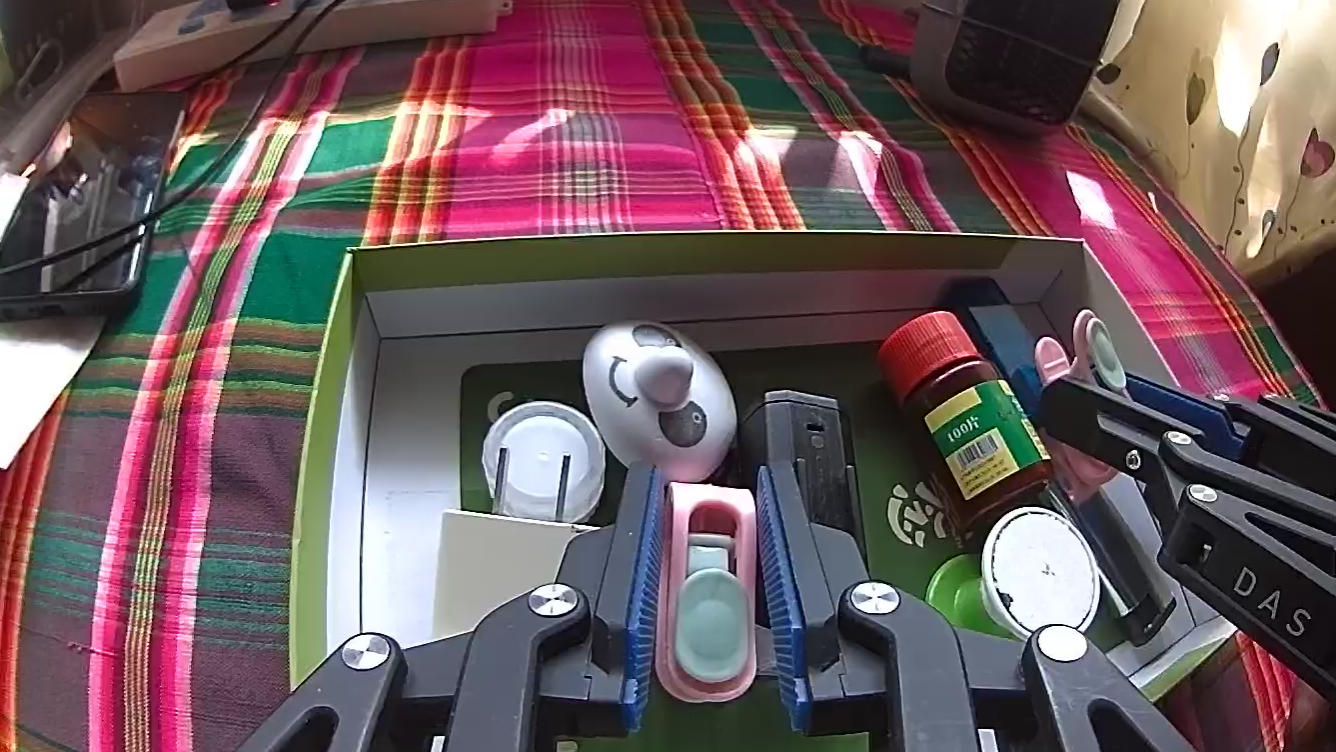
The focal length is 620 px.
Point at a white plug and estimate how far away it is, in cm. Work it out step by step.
Pixel: (542, 458)
Edges: (481, 454), (605, 467)
Span in the image = √((605 − 481)² + (467 − 454)²) = 125 px
Physical span ≈ 2.8 cm
Distance = focal length × physical span ÷ span in the image = 620 × 2.8 ÷ 125 = 13.9 cm
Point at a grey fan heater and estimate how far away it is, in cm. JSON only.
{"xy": [1016, 18], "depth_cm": 27.8}
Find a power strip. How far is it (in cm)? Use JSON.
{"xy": [390, 16], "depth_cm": 27.5}
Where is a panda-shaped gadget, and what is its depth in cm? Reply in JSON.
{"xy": [657, 393], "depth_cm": 14.0}
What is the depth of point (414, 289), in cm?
15.1
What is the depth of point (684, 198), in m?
0.228
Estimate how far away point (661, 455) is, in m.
0.136
